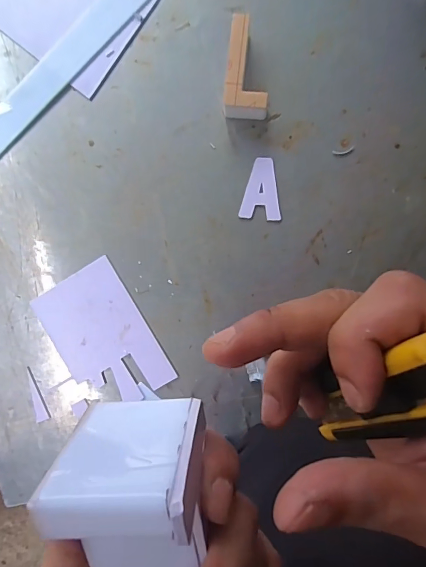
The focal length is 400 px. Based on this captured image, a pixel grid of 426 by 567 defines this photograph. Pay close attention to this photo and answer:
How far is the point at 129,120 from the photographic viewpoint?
0.594 metres

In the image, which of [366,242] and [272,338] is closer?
[272,338]

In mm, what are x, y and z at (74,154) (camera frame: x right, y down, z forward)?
(-204, -186, 600)

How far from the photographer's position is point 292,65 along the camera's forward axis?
0.576m

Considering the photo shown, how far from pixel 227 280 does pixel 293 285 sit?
0.092 m

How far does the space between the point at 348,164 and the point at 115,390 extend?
46.4cm

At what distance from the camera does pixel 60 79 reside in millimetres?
600

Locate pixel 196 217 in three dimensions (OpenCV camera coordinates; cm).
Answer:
(-2.5, -9.2, 58.7)

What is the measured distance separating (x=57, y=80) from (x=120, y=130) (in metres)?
0.118

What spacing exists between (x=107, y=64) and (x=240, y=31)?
0.634 ft

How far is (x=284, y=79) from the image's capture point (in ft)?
1.900

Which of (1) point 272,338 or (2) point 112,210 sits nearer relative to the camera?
(1) point 272,338

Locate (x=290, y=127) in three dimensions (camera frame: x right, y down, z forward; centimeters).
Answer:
(10.5, -21.2, 57.9)

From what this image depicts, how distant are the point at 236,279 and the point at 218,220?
88 millimetres

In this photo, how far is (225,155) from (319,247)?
18.4 cm

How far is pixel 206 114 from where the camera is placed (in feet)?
1.936

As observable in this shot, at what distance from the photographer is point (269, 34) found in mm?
579

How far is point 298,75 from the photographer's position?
22.66 inches

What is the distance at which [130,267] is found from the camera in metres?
0.591

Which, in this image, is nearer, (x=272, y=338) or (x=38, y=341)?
(x=272, y=338)

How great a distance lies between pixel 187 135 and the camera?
590mm
